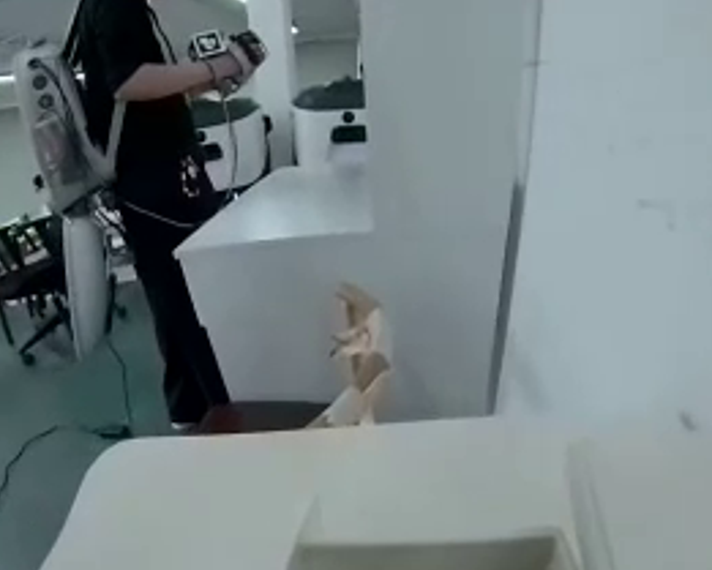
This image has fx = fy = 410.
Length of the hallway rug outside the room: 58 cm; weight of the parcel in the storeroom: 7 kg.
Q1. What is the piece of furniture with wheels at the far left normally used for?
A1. Sitting on

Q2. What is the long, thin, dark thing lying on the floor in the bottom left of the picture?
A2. A black cable

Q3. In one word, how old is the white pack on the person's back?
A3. Unknown

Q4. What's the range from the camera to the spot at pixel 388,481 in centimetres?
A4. 23.9

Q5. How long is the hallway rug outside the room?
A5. The hallway rug is 58 cm long.

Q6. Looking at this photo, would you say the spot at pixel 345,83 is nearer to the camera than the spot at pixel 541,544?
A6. No.

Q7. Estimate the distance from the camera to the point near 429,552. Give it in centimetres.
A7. 13.1

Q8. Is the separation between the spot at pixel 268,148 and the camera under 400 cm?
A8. Yes.

